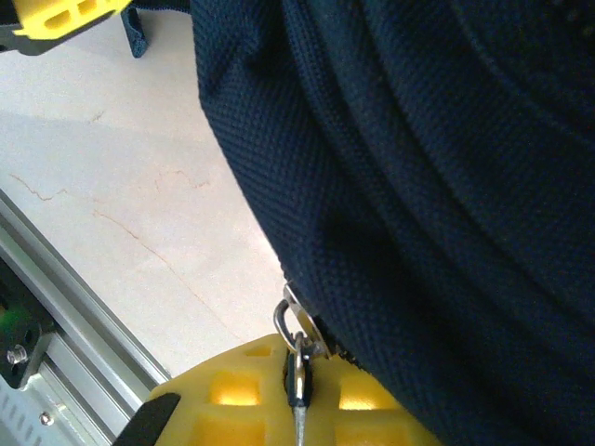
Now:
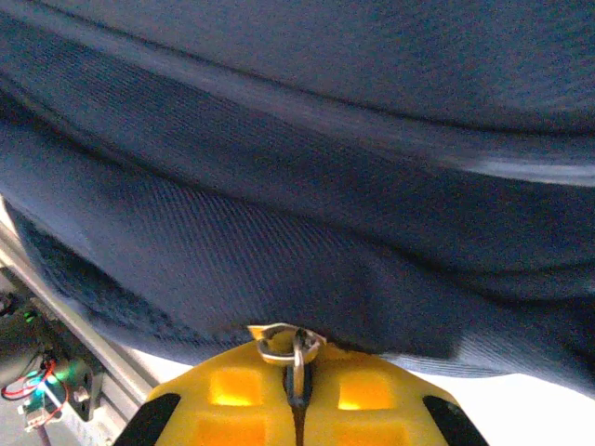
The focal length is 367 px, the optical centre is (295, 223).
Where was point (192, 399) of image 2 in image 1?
on the gripper
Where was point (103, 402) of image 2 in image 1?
[44, 366]
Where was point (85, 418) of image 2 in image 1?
[15, 384]
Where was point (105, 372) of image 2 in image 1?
[57, 331]
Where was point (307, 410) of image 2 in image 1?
on the gripper
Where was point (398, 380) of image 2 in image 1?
on the gripper
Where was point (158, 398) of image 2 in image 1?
on the gripper
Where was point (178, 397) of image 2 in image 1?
on the gripper
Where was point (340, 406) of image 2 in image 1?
on the gripper
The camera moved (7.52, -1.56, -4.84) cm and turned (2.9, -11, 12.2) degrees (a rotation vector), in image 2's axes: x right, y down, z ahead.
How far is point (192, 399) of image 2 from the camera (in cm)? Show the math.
In image 1: it moves with the camera, so can't triangulate
Depth ≈ 6.2 cm
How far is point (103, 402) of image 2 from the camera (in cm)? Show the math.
In image 1: (44, 366)
Lens distortion: small
Without the rotation = (44, 366) rotated by (-2.9, 11, -12.2) degrees = (165, 412)
Disparity in x = 165 - 103 = 62 px
Pixels from centre = 165 - 295 = -130 px
Depth = (focal length · move right - pixels from centre · move ahead) / disparity = (367 · 7.52 - (-130) · (-4.84)) / 62 = (2759.84 - 629.2) / 62 = 2130.64 / 62 = 34.4 cm
